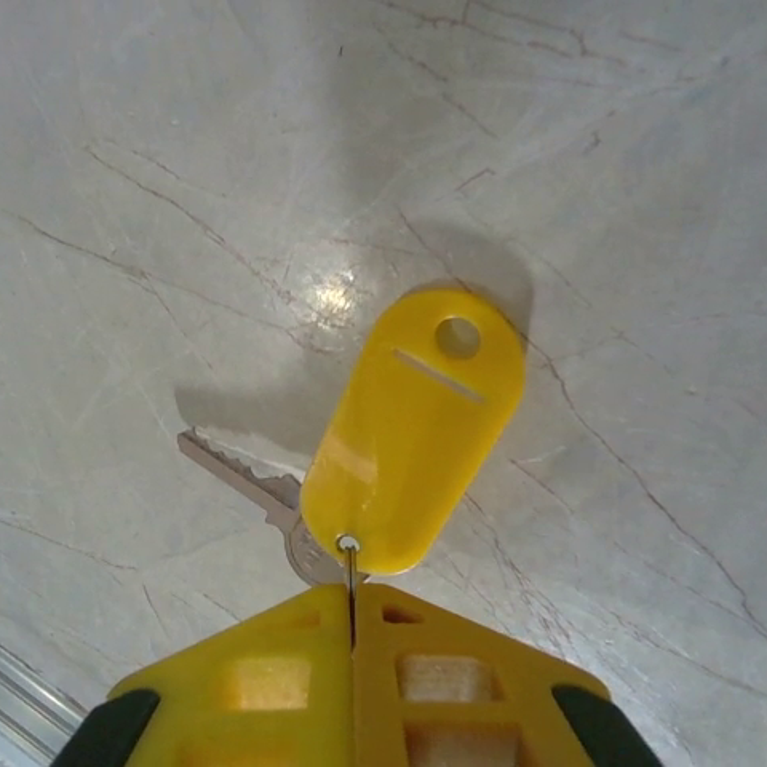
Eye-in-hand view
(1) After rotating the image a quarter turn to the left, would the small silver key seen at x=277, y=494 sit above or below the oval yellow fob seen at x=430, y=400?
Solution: below
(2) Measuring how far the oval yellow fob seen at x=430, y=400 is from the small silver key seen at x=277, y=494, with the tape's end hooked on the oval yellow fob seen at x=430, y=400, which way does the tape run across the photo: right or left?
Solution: left
